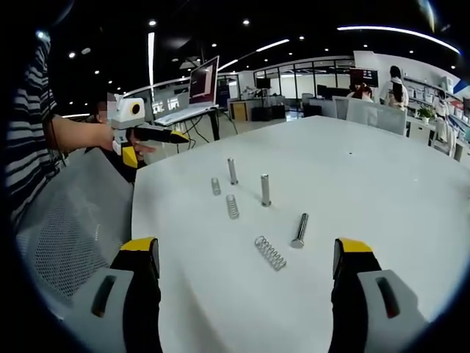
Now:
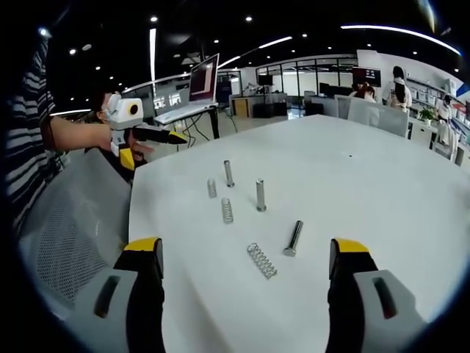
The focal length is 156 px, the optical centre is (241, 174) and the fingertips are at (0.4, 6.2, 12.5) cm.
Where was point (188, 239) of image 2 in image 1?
[193, 235]
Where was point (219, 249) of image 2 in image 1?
[226, 244]
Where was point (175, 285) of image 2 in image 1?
[172, 285]
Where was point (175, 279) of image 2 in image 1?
[172, 278]
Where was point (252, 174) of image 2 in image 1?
[256, 172]
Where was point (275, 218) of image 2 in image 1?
[280, 213]
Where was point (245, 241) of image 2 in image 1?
[252, 235]
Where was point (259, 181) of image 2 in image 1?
[264, 175]
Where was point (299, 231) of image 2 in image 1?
[305, 223]
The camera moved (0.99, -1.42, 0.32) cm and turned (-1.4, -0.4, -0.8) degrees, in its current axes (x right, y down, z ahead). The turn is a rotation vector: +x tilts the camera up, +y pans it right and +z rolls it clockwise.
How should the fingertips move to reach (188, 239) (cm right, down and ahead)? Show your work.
In image 1: (193, 235)
Lens distortion: small
Corrected for the turn = (193, 235) rotated by (1.4, 0.4, 0.8) degrees = (194, 230)
Shift in y = 230 - 239 = -9 px, too small to triangulate
Estimated depth: about 22.2 cm
Right of the camera: about -8.4 cm
Down from the camera: about 10.3 cm
From the fingertips = (right, down, depth) - fingertips = (-8.4, 10.3, 22.2) - (0.4, 6.2, 12.5) = (-8.8, 4.1, 9.7) cm
Between the fingers? no
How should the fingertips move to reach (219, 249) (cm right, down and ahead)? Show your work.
In image 1: (226, 244)
Lens distortion: too large to triangulate
Estimated depth: about 20.2 cm
Right of the camera: about -3.0 cm
Down from the camera: about 10.7 cm
From the fingertips = (right, down, depth) - fingertips = (-3.0, 10.7, 20.2) - (0.4, 6.2, 12.5) = (-3.4, 4.5, 7.7) cm
Between the fingers? no
